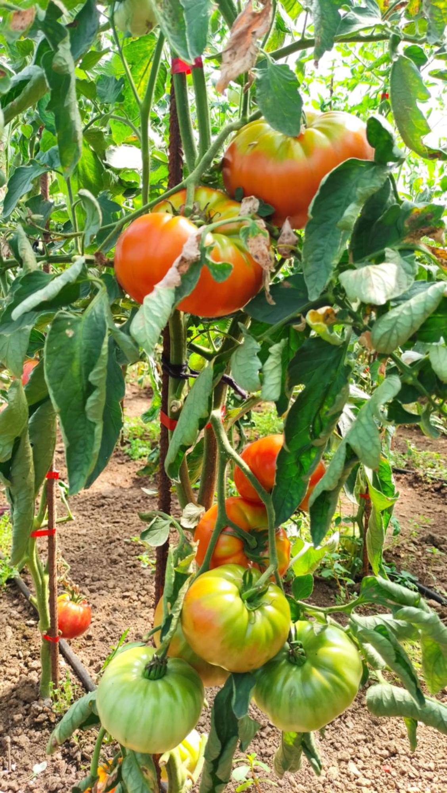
(1) distance from the green leaf at x=79, y=384 to the green tomato at x=309, y=679? Give it in inches.
Solution: About 11.7 inches.
(2) Wider than 7 inches? I mean the ripe red tomato at x=292, y=161.
Solution: No
(3) Give me the range from the camera to the ripe red tomato at x=292, y=161. Give it in inches.
Solution: The camera is 24.6 inches from the ripe red tomato at x=292, y=161.
(4) From this photo, how wide is the green tomato at x=309, y=679? Give it in inches.
Solution: Looks like 3.6 inches.
(5) Check the length of the green leaf at x=79, y=384. Give it in inches.
Solution: Around 4.9 inches long.
(6) From this vantage point, how far off is the green leaf at x=79, y=384? Give it in inches.
Solution: 23.0 inches from the camera.
